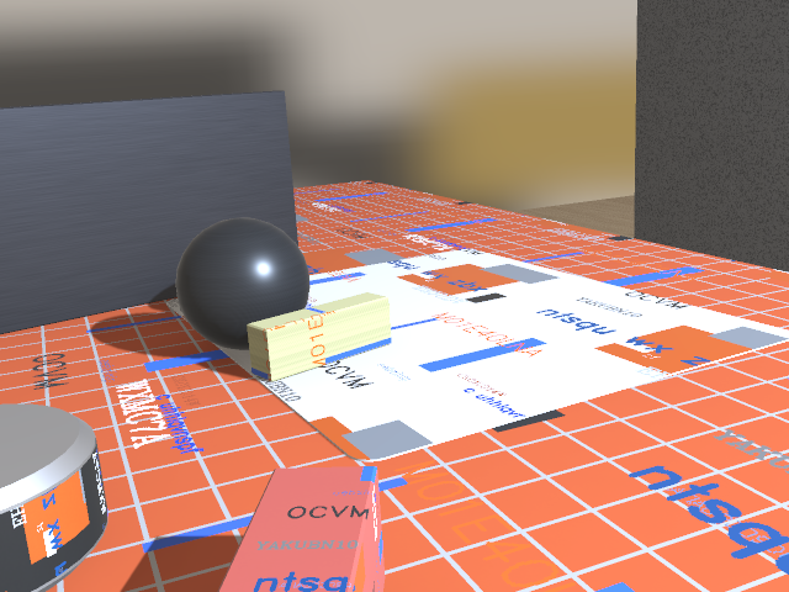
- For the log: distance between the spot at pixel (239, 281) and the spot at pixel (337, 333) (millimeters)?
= 53
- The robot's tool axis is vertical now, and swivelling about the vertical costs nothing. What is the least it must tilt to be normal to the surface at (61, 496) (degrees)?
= 90
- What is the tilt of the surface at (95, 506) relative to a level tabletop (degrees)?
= 90
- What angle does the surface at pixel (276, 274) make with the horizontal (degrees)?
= 76
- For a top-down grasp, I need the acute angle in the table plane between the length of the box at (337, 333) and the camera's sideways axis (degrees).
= 41
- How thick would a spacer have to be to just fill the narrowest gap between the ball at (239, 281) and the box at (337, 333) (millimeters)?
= 6
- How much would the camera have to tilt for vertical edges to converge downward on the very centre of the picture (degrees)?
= 76
